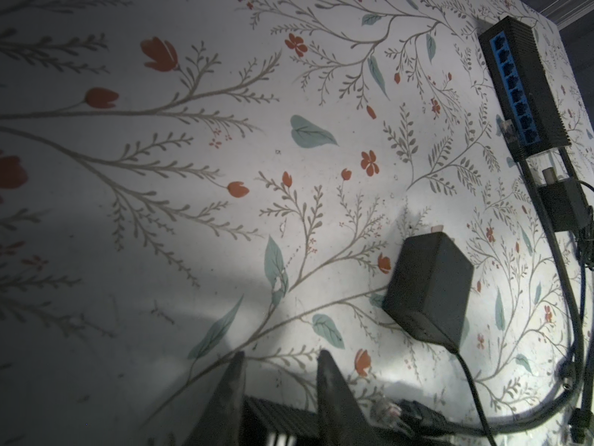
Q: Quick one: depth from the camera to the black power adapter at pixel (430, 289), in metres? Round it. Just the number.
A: 0.13
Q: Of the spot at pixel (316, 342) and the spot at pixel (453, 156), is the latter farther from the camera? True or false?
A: true
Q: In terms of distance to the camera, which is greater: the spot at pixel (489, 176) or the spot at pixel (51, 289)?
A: spot at pixel (489, 176)
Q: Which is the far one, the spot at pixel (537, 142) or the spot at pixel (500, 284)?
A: spot at pixel (537, 142)
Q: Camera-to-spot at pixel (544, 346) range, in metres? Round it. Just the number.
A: 0.24
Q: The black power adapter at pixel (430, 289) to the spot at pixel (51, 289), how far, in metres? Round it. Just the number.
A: 0.16
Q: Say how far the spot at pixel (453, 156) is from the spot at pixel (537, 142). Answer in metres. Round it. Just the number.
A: 0.13
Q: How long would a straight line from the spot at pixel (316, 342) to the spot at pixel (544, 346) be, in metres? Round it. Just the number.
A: 0.25
